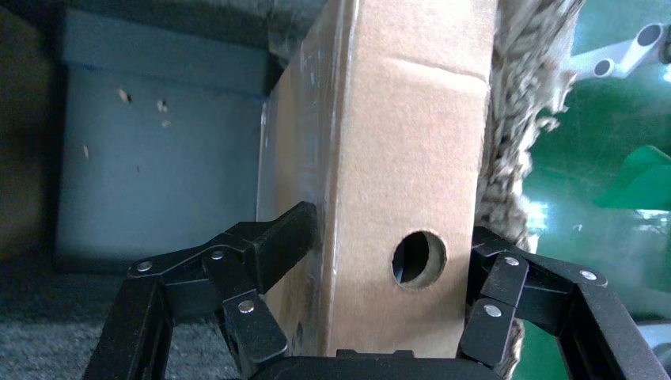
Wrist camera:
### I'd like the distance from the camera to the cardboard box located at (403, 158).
11.2 centimeters

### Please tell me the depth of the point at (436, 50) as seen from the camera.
11.2 centimeters

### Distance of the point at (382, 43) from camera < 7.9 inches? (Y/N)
Y

